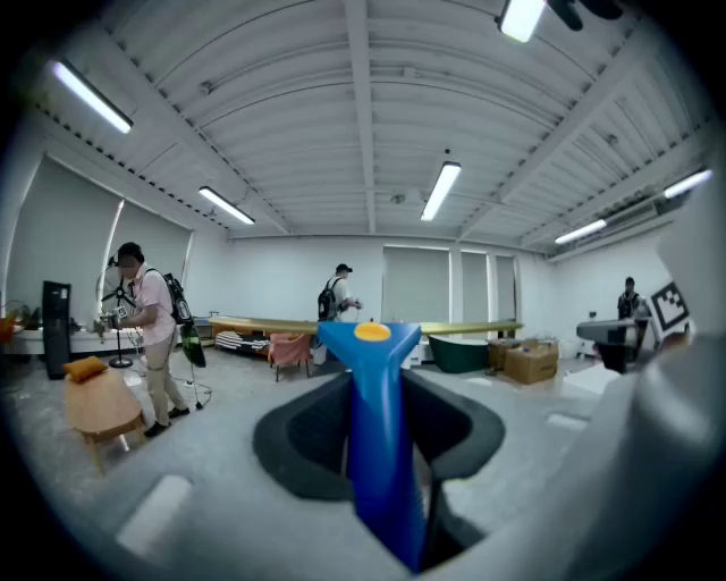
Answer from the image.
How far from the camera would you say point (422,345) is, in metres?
3.332 metres
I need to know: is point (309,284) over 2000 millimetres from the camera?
yes
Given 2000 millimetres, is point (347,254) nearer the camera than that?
no
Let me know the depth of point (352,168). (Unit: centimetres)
196.3 centimetres
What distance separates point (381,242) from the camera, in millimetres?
3814 millimetres
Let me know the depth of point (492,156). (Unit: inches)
57.3 inches
